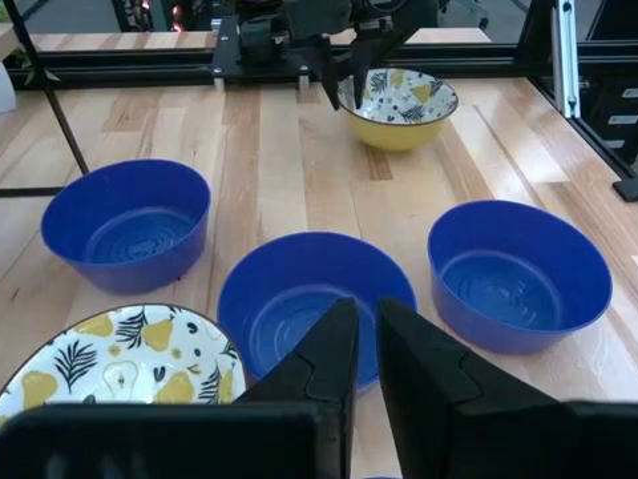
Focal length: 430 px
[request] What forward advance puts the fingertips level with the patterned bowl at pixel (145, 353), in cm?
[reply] 12.7 cm
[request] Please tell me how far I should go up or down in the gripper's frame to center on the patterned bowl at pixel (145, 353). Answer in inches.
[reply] down by 3.8 in
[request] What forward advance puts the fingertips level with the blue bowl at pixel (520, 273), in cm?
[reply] 22.4 cm
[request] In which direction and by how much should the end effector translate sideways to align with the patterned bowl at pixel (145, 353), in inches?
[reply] left by 4.9 in
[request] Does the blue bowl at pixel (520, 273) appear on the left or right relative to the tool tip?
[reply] right
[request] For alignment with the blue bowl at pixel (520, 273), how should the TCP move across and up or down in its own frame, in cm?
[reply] right by 14.4 cm / down by 8.6 cm
